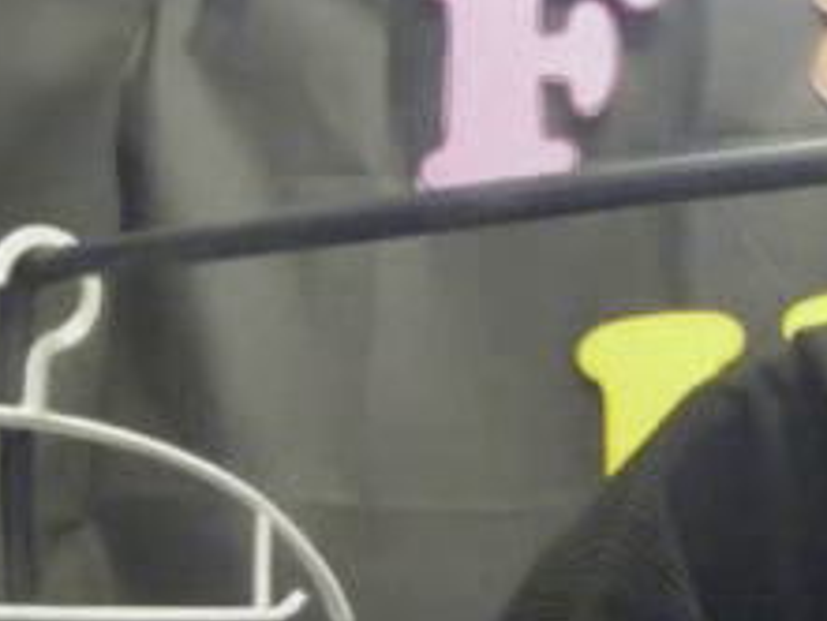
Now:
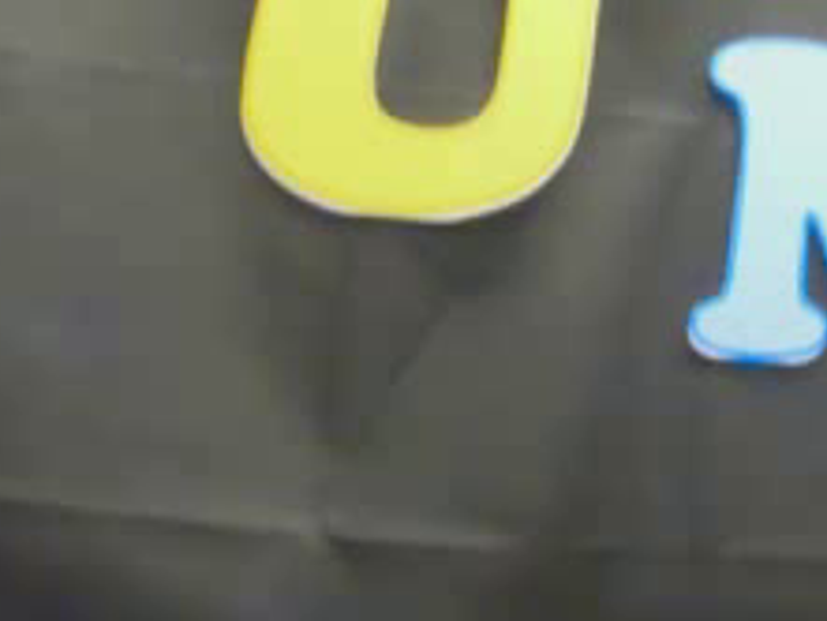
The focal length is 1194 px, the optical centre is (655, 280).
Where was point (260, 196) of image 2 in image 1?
hidden
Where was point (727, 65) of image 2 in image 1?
out of view
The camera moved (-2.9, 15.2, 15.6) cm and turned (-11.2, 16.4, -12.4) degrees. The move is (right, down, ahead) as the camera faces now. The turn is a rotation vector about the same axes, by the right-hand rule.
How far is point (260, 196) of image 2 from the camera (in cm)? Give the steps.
Match in image 1: hidden, so can't triangulate
Depth by eye ≈ 82.5 cm
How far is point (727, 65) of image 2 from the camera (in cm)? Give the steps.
Match in image 1: out of view, so can't triangulate
Depth by eye ≈ 89.3 cm
